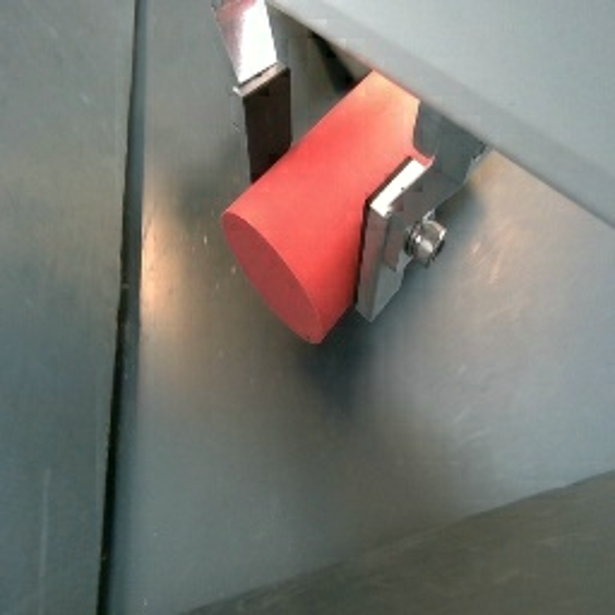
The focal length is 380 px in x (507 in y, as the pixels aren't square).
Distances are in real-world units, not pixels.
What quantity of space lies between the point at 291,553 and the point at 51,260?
0.450 ft

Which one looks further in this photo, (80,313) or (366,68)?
(366,68)

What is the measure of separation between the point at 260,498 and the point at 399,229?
0.09m

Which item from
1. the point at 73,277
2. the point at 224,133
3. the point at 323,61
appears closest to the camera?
the point at 73,277

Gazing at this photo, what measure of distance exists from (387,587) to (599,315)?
0.13 meters

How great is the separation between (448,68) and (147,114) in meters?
0.24

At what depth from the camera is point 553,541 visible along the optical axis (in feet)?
0.36

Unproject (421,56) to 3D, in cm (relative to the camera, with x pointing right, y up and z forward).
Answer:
(2.3, 3.6, 7.0)

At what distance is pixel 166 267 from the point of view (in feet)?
0.64

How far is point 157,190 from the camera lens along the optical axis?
0.731 feet

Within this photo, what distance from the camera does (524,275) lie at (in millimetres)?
174

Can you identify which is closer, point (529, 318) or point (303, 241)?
point (303, 241)

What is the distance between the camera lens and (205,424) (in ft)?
0.51

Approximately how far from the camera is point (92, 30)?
0.26 m

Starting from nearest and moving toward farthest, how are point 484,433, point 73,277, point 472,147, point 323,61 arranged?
point 472,147
point 484,433
point 73,277
point 323,61

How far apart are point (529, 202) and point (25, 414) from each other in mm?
235

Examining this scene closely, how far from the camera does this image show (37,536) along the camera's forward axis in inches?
4.69

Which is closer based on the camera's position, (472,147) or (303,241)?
(472,147)

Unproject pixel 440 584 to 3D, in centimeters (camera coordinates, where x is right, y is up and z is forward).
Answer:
(4.0, -5.9, 10.5)

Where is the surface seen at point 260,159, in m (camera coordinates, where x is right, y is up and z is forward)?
(-0.017, 0.046, 0.156)

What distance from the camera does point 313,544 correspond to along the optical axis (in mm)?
132

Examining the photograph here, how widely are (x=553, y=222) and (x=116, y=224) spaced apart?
224 mm

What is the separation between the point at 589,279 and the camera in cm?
16.9
